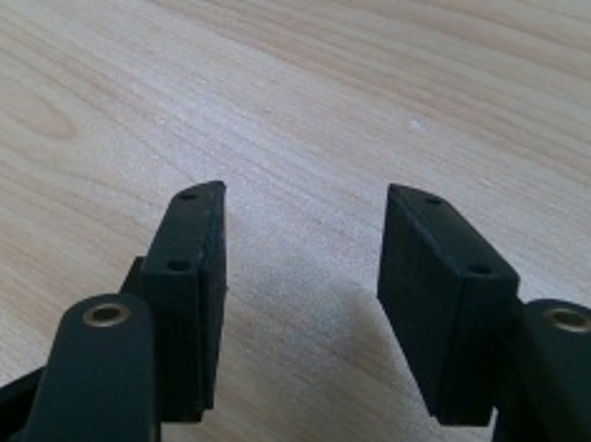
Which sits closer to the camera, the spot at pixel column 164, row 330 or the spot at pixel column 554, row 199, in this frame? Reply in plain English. Between the spot at pixel column 164, row 330 and the spot at pixel column 554, row 199, the lens is nearest to the spot at pixel column 164, row 330.
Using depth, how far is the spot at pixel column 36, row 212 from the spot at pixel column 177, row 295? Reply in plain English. Measured point to point, the spot at pixel column 36, row 212 and the spot at pixel column 177, row 295 are 0.072m apart.
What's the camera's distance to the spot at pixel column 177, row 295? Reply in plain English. The range from the camera to the spot at pixel column 177, row 295 is 0.071m.
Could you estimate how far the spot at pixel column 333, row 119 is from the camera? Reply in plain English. The distance between the lens and the spot at pixel column 333, row 119 is 0.140m.
